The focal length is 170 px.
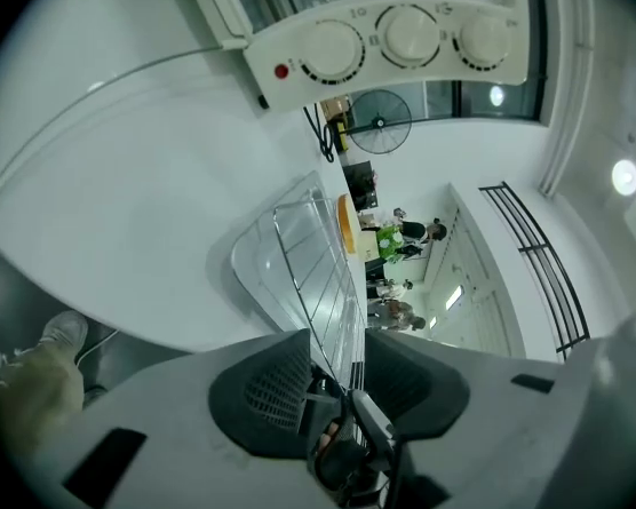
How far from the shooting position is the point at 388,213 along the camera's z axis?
339.8 centimetres

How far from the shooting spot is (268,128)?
0.166 metres

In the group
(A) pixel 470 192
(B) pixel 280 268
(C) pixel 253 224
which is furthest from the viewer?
(A) pixel 470 192

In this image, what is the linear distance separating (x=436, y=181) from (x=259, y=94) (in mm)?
3529

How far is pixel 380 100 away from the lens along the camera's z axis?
6.227 feet

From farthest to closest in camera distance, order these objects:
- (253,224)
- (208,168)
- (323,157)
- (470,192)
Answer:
(470,192), (323,157), (253,224), (208,168)

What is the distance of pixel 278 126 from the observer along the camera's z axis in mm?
187

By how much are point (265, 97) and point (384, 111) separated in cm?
295.2

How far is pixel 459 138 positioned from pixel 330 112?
2.127m

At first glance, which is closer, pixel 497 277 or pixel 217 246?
pixel 217 246

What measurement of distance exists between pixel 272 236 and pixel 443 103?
3.393 m

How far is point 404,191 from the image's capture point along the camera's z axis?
9.583 ft

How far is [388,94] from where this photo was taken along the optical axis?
5.919 ft

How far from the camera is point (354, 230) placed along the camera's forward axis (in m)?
0.423

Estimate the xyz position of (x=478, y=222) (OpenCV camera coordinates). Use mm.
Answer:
(2450, -482, 1978)

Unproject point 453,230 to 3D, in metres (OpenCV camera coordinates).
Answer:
(2.926, -0.511, 3.072)

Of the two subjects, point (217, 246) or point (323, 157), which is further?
point (323, 157)

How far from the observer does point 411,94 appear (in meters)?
1.750

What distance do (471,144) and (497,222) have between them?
137.3 centimetres

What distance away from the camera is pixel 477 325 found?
91.38 inches

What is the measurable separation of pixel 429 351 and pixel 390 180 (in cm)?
332.1

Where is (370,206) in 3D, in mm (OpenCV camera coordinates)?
(794, -743, 2518)

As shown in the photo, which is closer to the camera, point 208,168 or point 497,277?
point 208,168
